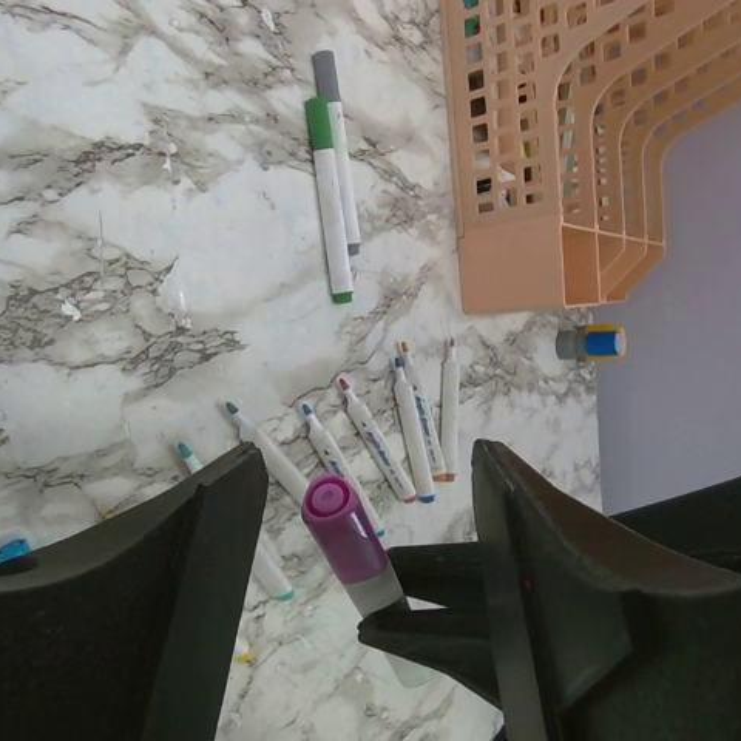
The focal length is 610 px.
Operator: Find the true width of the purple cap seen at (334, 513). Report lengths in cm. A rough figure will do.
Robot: approximately 1cm
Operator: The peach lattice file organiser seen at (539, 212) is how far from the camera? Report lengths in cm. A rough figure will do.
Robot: approximately 46cm
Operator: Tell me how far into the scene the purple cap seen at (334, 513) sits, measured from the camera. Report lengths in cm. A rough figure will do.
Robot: approximately 12cm
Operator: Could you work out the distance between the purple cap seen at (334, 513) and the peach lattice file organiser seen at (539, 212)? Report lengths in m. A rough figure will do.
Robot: approximately 0.38m
